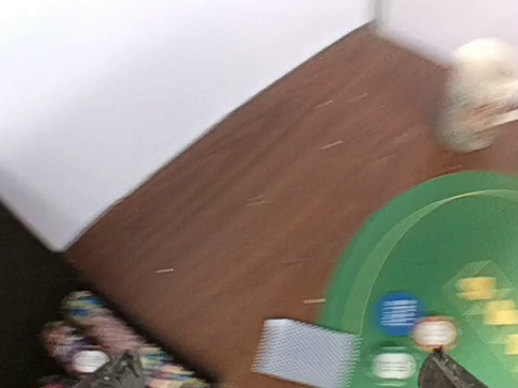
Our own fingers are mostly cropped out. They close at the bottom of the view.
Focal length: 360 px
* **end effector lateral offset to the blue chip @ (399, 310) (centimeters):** right: 12.2
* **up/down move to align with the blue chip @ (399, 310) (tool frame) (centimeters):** down: 16.9
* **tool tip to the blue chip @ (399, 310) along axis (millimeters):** 202
